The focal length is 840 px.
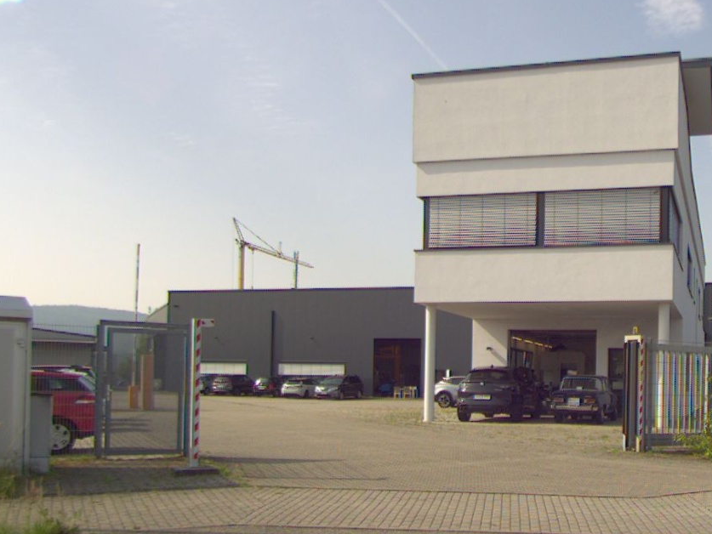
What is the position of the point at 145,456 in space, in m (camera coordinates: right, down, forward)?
(-2.87, 2.53, 11.99)

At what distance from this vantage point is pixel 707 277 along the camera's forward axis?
5633 centimetres

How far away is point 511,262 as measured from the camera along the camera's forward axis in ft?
78.6

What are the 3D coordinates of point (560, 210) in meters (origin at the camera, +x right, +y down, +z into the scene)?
(5.84, -1.60, 23.71)

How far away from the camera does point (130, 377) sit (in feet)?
47.3

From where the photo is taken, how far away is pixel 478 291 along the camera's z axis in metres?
24.2

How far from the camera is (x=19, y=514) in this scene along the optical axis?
7.61 m

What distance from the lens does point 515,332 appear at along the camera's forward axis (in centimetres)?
3392

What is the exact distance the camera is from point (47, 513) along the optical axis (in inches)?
309

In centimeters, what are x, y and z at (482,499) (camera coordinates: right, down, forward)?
(144, 255, 934)

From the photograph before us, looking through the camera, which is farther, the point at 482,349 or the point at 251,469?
the point at 482,349

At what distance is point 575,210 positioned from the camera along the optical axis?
23492 millimetres

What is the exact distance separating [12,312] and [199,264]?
7.89ft

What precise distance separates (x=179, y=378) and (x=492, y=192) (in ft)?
41.9

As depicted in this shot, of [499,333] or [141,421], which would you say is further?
[499,333]

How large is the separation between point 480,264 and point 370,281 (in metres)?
42.7

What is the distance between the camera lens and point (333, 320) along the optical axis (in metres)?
67.9

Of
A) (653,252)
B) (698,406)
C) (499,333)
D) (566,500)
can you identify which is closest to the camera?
(566,500)

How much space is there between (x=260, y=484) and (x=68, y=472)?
286cm

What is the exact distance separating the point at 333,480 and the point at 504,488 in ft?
7.36

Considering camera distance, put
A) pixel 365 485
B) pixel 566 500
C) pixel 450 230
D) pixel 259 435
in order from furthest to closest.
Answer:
pixel 450 230
pixel 259 435
pixel 365 485
pixel 566 500

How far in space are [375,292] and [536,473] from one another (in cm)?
5533

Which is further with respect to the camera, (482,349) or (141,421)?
(482,349)
